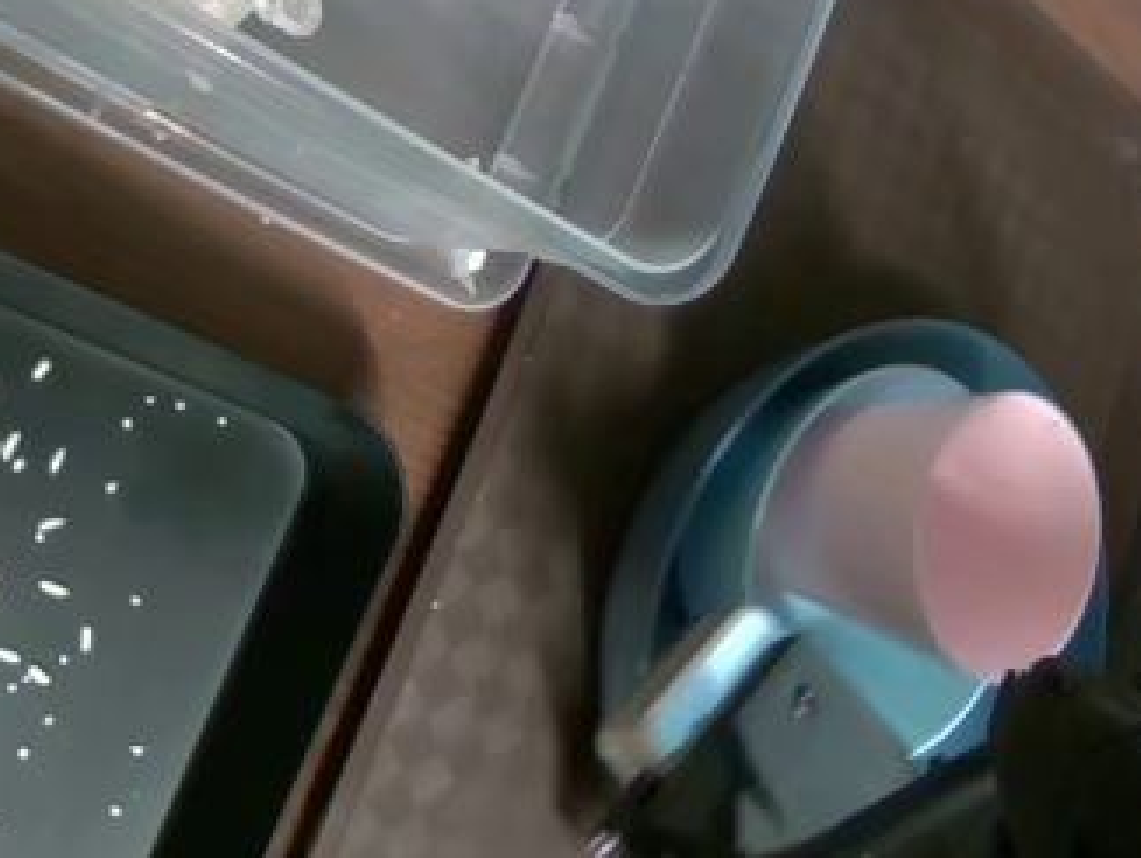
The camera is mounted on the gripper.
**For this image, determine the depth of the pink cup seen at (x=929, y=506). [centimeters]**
28.0

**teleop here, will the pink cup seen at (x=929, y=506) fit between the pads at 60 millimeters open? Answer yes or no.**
no

